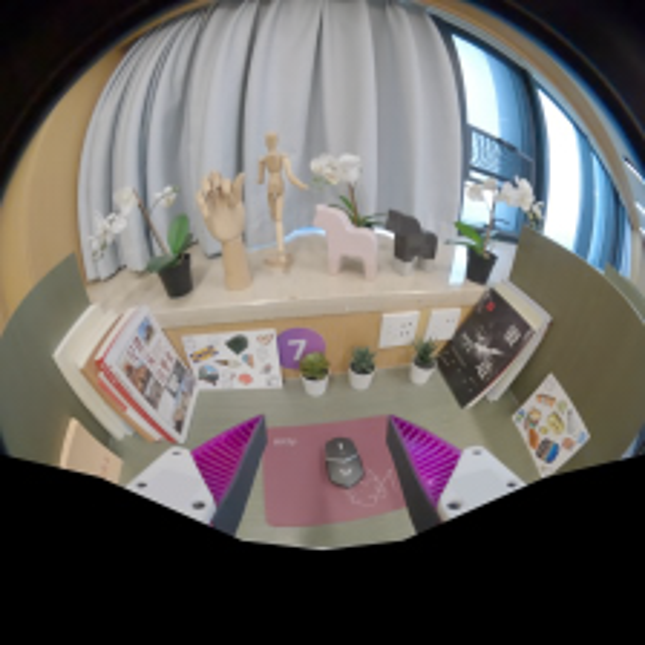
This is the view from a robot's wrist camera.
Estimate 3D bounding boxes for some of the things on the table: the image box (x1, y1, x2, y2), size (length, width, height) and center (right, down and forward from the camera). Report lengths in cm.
small potted succulent: [299, 351, 328, 397], [5.4, 4.6, 9.5], [-1.9, 11.7, 53.8] cm
small potted succulent: [409, 340, 435, 386], [10.8, 7.0, 10.1], [24.5, 8.3, 57.6] cm
small potted succulent: [348, 346, 374, 389], [5.6, 4.4, 9.6], [8.6, 10.7, 54.9] cm

